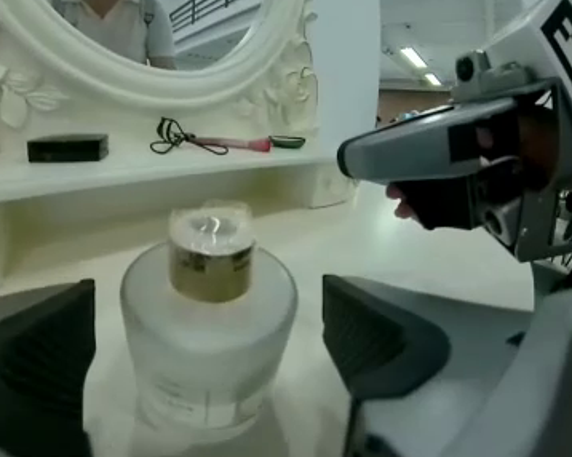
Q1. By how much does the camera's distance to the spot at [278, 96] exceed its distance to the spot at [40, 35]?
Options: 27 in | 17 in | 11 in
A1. 11 in

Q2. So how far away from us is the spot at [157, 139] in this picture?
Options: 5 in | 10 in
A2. 10 in

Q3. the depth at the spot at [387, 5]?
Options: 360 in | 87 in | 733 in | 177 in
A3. 87 in

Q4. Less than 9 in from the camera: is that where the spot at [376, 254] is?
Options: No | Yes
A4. No

